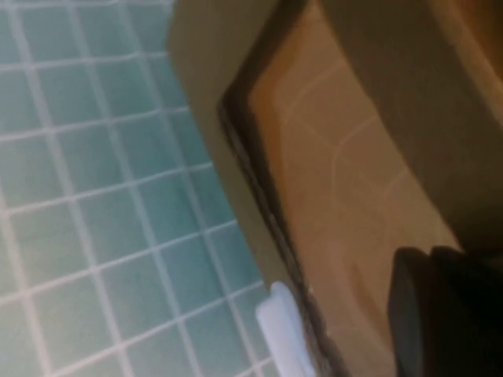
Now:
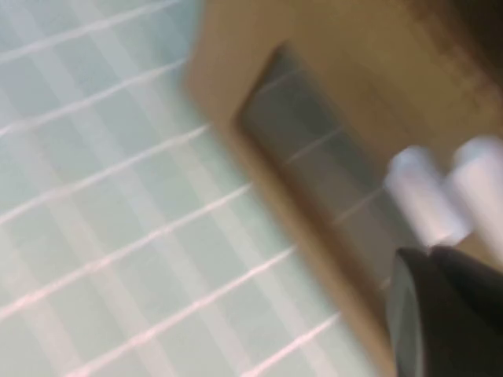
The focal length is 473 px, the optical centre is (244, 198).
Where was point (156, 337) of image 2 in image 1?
[234, 298]
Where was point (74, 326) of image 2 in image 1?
[177, 278]
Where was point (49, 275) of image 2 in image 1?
[161, 235]
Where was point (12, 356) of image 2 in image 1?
[131, 293]
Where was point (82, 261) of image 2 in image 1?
[184, 230]
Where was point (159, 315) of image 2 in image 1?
[236, 282]
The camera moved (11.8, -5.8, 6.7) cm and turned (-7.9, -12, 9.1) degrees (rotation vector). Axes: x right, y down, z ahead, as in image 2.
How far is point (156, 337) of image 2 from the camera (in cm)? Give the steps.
In image 1: (234, 298)
Lens distortion: small
Corrected for the turn = (234, 298) rotated by (7.9, 12, -9.1) degrees = (344, 225)
Shift in x = 344 − 156 = 188 px
Pixels from centre = 344 − 244 = 100 px
Depth = (focal length × move right − pixels from centre × move ahead) / shift = (473 × 11.8 − 100 × 6.7) / 188 = (5581.4 − 670) / 188 = 4911.4 / 188 = 26.1 cm
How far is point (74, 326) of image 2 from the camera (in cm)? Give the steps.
In image 1: (177, 278)
Lens distortion: small
Corrected for the turn = (177, 278) rotated by (7.9, 12, -9.1) degrees = (285, 213)
Shift in x = 285 − 74 = 211 px
Pixels from centre = 285 − 244 = 41 px
Depth = (focal length × move right − pixels from centre × move ahead) / shift = (473 × 11.8 − 41 × 6.7) / 211 = (5581.4 − 274.7) / 211 = 5306.7 / 211 = 25.2 cm
